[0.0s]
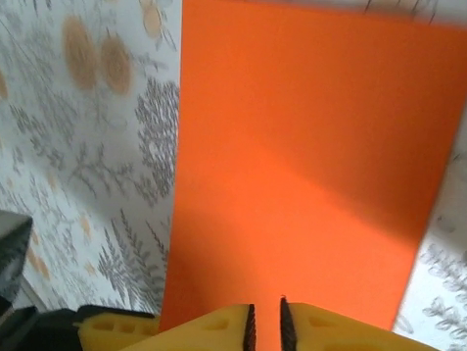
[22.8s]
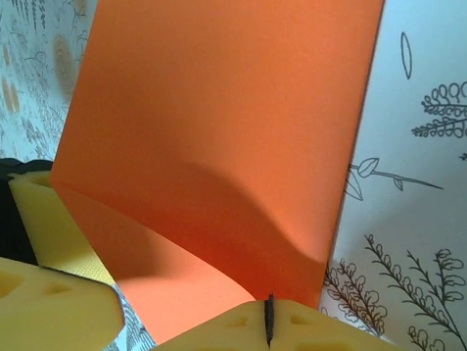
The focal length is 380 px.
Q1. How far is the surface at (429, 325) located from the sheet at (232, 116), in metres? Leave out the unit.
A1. 0.068

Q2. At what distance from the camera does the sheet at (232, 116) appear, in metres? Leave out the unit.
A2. 0.103

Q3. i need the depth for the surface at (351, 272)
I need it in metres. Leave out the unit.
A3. 0.093

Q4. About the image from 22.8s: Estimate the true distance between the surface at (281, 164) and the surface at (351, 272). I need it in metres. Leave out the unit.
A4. 0.032

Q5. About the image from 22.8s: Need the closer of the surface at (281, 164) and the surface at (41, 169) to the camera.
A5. surface at (281, 164)

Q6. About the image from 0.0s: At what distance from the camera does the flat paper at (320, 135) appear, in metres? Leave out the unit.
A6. 0.112

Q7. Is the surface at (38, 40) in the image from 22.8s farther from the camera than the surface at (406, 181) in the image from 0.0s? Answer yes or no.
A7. yes

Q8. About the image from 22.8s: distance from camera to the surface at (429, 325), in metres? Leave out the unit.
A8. 0.078

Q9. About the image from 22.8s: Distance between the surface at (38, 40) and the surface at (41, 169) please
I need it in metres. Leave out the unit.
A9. 0.156

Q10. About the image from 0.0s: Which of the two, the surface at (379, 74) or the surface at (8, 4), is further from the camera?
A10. surface at (8, 4)

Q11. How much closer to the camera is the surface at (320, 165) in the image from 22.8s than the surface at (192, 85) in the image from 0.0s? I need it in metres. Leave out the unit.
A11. 0.054

